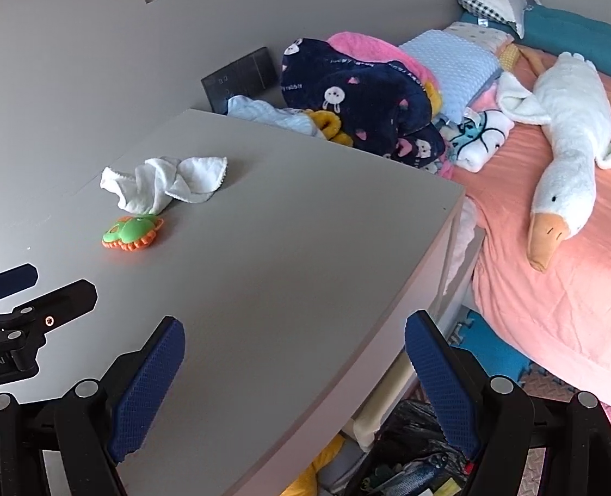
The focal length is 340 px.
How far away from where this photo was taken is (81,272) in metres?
0.320

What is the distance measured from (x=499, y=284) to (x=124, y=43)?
0.878 meters

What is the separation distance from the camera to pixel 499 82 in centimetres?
71.6

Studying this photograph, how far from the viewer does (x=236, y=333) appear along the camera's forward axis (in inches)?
9.43

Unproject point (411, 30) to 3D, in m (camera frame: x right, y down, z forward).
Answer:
(0.396, -0.785, 0.983)

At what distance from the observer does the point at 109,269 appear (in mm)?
312

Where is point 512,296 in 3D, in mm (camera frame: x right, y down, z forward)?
(477, 116, 658)

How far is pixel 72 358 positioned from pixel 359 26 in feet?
3.214

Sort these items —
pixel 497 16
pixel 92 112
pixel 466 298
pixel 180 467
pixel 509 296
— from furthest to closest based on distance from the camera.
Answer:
1. pixel 497 16
2. pixel 466 298
3. pixel 509 296
4. pixel 92 112
5. pixel 180 467

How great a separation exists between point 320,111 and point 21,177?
0.506m

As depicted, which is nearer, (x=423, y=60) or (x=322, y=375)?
(x=322, y=375)

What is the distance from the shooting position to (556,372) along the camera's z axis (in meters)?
0.686

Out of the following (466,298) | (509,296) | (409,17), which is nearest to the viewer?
(509,296)

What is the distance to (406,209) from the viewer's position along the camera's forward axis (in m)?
0.285

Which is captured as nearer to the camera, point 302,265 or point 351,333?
point 351,333

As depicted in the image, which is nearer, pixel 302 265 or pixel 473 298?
pixel 302 265

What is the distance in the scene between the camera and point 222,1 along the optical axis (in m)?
0.477

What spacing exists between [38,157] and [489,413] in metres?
0.572

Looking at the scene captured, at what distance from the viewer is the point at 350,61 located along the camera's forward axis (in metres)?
0.529

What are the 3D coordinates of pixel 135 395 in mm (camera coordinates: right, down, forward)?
(-45, 40, 75)

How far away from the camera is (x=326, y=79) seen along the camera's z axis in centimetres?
53.5

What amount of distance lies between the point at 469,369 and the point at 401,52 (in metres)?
0.625

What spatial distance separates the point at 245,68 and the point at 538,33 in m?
1.436
